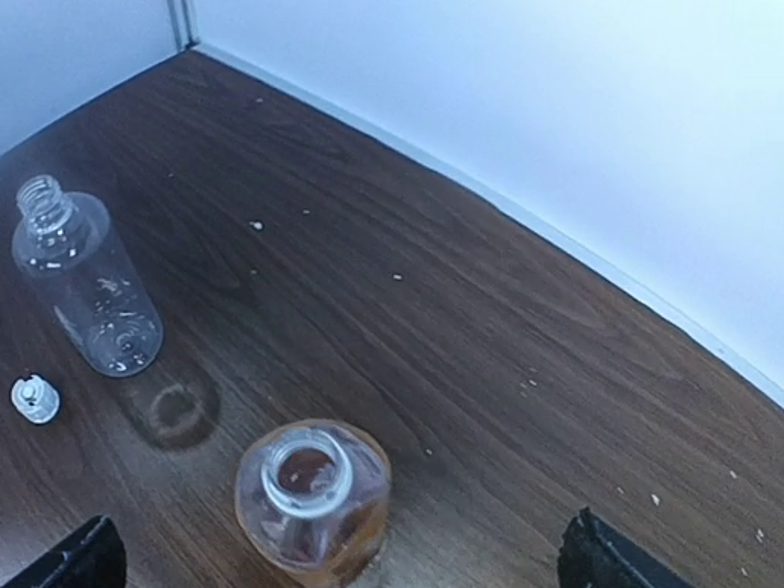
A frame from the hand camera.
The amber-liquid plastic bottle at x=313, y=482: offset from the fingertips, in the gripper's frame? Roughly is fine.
Left 1cm, down 4cm, forward 6cm
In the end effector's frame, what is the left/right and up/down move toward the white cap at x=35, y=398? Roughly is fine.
Left 23cm, down 13cm
